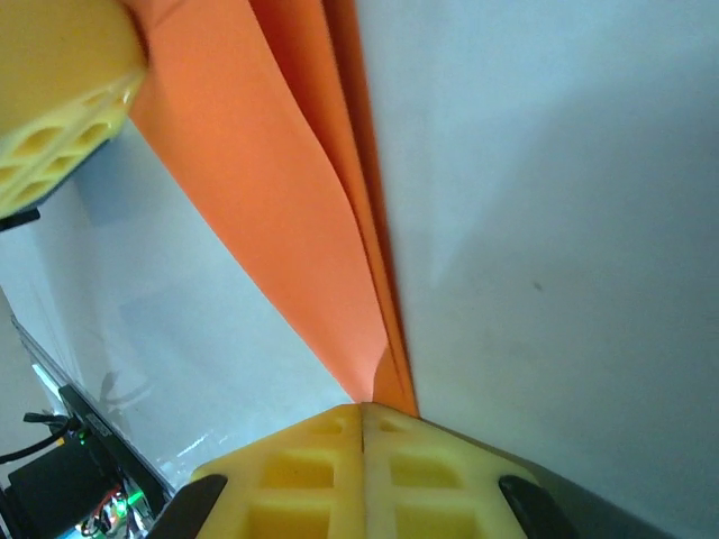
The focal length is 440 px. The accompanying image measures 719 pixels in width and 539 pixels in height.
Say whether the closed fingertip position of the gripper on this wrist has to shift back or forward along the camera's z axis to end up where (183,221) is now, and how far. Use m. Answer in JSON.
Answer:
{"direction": "forward", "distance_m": 0.027}

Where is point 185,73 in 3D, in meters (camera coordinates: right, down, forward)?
(-0.036, -0.041, 0.091)

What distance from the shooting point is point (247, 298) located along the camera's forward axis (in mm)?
112

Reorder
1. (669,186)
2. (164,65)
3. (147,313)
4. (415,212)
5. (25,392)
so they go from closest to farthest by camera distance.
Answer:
(669,186), (415,212), (164,65), (147,313), (25,392)

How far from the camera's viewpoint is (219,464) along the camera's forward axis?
0.220 ft

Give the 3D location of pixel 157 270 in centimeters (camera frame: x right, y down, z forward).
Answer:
(-6.7, 0.0, 14.7)

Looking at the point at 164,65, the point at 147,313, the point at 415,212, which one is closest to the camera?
the point at 415,212

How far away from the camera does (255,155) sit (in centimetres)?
8.6

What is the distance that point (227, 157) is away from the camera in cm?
9.2

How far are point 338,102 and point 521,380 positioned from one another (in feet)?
0.161

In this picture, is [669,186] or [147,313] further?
[147,313]

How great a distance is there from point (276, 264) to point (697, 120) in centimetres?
7.4

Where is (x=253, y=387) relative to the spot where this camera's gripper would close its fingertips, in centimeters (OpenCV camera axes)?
(-3.2, 0.1, 3.6)

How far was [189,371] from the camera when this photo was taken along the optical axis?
164 mm

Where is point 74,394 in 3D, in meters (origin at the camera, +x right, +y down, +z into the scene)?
(-0.265, 0.118, 0.410)

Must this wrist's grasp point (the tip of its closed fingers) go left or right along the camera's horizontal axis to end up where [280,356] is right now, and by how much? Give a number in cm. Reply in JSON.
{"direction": "left", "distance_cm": 2.1}

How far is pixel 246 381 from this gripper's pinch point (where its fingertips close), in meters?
0.051

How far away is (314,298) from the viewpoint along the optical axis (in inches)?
3.54

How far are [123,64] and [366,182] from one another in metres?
0.065

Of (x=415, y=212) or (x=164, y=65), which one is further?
(x=164, y=65)

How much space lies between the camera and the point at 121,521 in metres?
0.355

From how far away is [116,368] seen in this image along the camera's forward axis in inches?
9.82

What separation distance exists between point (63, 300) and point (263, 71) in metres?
0.274

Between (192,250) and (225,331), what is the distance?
0.083 feet

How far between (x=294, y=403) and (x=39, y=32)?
0.320ft

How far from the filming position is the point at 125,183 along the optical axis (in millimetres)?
139

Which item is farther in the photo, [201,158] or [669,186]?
[201,158]
